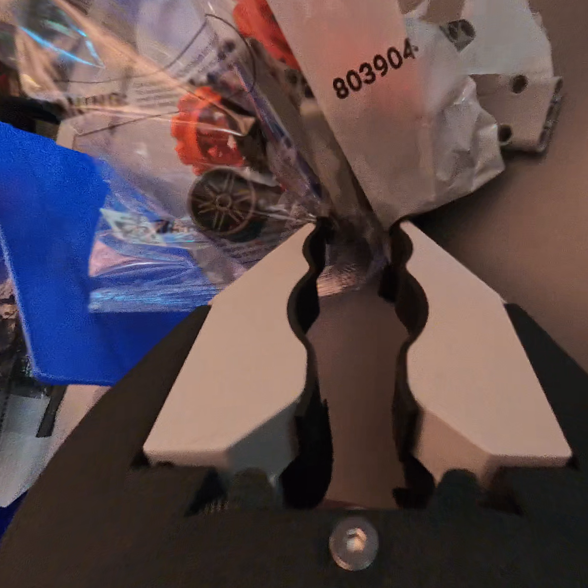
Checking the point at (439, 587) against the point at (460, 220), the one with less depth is the point at (439, 587).
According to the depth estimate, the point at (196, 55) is 11.0 centimeters from the camera.
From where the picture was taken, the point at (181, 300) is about 18.3 centimeters away.
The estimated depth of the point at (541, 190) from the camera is 11.8 centimeters.
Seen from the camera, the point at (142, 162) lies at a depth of 13.3 centimeters.
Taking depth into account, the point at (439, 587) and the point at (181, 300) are 15.4 centimeters apart.
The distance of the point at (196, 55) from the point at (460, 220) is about 10.1 centimeters.
